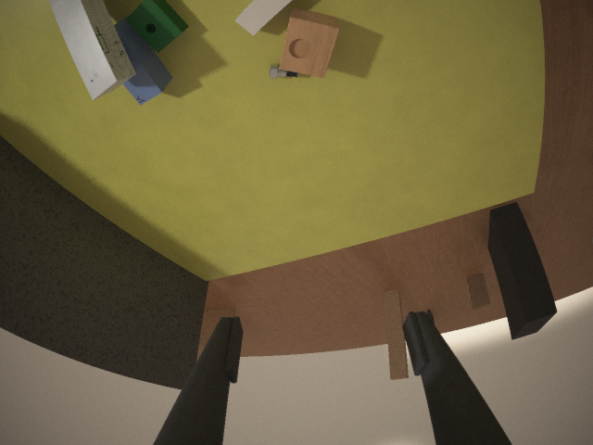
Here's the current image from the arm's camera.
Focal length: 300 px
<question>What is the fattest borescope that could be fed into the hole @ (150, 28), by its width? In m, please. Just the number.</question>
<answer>0.013</answer>
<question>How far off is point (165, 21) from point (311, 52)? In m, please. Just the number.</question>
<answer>0.171</answer>
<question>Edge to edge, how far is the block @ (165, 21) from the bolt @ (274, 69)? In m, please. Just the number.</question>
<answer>0.113</answer>
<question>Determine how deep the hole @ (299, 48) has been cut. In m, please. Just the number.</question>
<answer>0.005</answer>
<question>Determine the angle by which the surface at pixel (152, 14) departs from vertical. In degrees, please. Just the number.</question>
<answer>90</answer>
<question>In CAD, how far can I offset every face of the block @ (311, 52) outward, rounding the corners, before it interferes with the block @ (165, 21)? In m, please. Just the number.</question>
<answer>0.118</answer>
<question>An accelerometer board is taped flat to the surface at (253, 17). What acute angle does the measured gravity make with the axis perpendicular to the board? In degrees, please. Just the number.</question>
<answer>0</answer>
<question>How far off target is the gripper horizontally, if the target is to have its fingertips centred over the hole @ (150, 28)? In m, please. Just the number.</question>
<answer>0.190</answer>
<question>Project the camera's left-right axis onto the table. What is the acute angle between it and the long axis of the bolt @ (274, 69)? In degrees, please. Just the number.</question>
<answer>6</answer>
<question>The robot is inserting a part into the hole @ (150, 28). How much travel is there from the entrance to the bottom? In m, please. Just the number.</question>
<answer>0.012</answer>
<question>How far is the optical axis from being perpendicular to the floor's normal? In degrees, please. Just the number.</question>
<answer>36</answer>
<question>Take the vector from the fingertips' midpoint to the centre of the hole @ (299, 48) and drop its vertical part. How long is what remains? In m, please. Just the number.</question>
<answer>0.016</answer>
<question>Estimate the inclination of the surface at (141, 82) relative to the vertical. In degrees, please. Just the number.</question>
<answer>90</answer>
